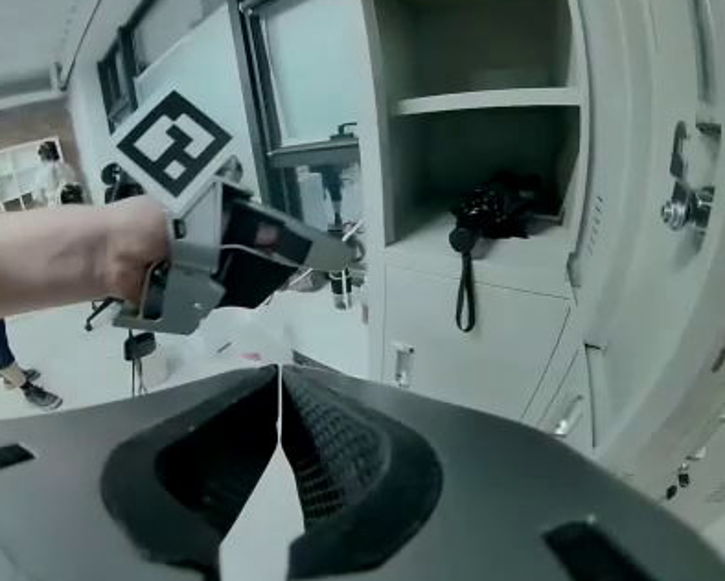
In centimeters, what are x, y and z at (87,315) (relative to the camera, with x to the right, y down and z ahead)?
(-246.2, 35.7, 178.8)

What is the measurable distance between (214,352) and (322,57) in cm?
168.2

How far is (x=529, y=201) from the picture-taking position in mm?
428

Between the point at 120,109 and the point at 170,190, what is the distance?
3.417 meters

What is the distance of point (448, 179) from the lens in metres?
0.719

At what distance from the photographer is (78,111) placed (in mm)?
1784

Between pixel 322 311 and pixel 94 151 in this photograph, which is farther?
pixel 94 151

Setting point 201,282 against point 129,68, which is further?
point 129,68

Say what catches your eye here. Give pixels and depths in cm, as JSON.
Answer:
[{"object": "umbrella", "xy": [501, 206], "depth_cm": 41.3}]

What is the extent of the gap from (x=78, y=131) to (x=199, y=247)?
4.446m

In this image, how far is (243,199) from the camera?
0.152m

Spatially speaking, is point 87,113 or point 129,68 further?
point 87,113

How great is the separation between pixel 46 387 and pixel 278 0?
270.6 cm

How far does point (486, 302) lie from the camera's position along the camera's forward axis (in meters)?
0.392

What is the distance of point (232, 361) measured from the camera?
4.891 feet

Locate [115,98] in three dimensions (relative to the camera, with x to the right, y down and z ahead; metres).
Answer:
(-2.799, -2.212, 1.891)

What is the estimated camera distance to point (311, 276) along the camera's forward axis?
137.8cm

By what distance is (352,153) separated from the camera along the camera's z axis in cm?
107.5
